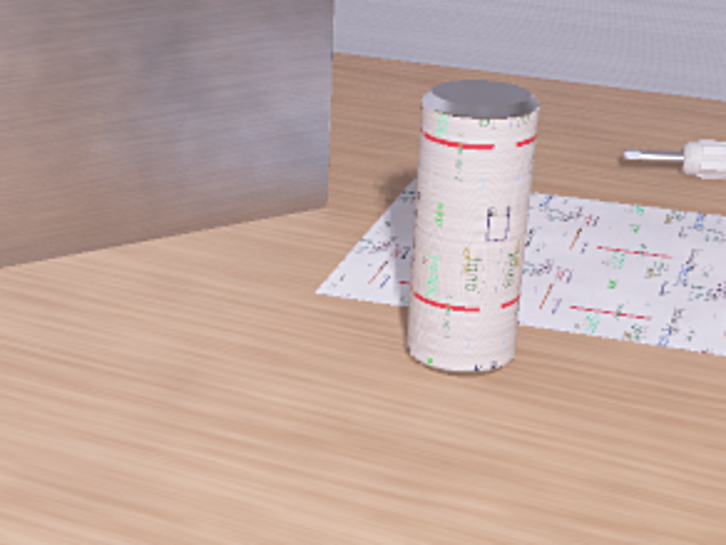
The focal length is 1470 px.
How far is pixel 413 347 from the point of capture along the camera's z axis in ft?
2.37

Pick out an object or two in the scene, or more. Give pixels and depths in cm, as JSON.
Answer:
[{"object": "screwdriver", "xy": [717, 160], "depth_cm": 100.2}, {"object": "can", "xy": [471, 225], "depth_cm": 68.3}]

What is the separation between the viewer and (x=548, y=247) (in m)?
0.88

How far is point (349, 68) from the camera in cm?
126.0

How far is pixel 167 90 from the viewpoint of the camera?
84.4 cm

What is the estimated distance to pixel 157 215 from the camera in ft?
2.85

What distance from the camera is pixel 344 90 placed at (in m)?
1.19

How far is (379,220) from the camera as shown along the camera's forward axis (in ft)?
3.00

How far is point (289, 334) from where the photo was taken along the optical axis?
754 mm
